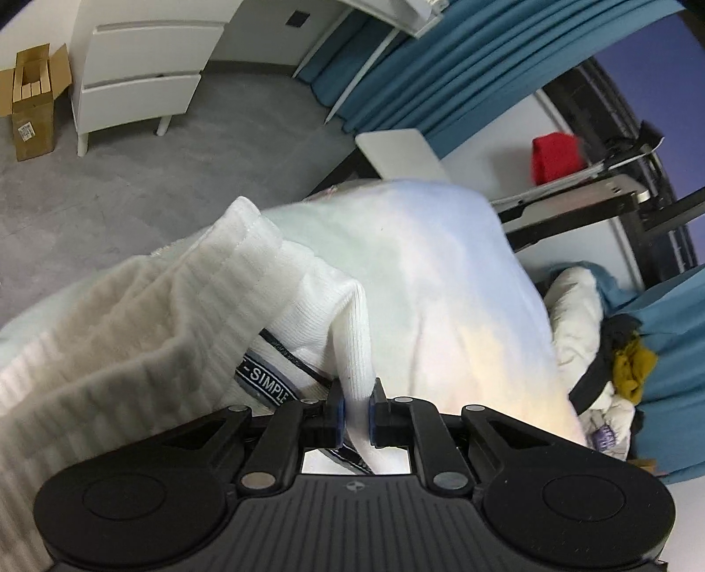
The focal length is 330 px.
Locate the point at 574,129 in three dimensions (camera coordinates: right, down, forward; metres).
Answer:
(0.955, -0.796, 1.050)

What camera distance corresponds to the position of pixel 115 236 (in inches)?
28.24

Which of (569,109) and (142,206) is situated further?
(569,109)

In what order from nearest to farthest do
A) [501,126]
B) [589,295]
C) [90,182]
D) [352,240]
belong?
[352,240]
[90,182]
[589,295]
[501,126]

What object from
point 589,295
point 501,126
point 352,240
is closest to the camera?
point 352,240

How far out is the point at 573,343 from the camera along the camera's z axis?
0.879m

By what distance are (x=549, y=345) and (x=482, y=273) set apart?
0.614ft

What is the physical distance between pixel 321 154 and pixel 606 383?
4.963ft

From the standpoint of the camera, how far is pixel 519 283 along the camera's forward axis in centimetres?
42.2

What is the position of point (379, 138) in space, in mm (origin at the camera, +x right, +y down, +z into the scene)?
(65, -503, 871)

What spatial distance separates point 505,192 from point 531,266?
0.359m

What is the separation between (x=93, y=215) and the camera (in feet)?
2.243

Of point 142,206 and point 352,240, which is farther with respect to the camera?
point 142,206

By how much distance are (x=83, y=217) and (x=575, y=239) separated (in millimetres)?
1817

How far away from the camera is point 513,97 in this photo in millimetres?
1064

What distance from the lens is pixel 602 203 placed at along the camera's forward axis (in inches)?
21.58

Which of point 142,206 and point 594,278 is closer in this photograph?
point 142,206

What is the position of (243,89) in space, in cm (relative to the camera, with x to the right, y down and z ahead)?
(-53.4, -103.3, 122.6)

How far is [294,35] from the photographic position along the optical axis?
1172mm

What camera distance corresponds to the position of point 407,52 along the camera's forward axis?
116.5cm

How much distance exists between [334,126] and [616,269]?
5.106ft

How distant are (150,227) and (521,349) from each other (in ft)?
3.126

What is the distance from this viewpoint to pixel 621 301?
1.036 meters
